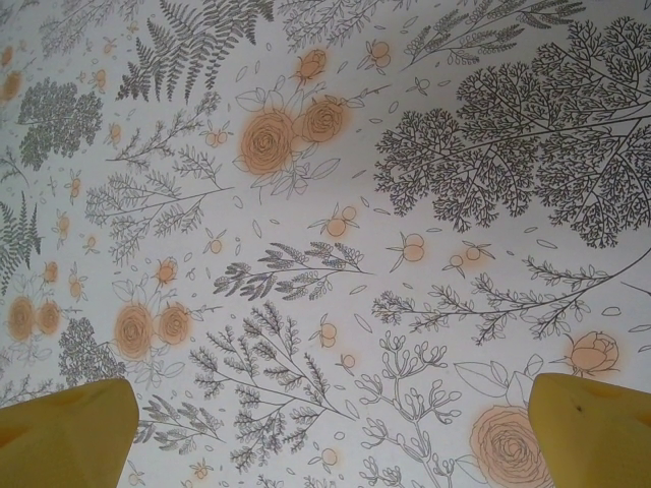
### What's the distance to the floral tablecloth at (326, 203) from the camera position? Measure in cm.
23.7 cm

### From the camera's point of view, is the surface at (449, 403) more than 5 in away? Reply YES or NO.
YES

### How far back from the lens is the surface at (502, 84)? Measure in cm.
20.1 cm

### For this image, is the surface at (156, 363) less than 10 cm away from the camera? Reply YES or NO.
NO

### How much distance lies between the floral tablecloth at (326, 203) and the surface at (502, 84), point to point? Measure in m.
0.113 m

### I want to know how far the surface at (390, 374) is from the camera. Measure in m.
0.211 m

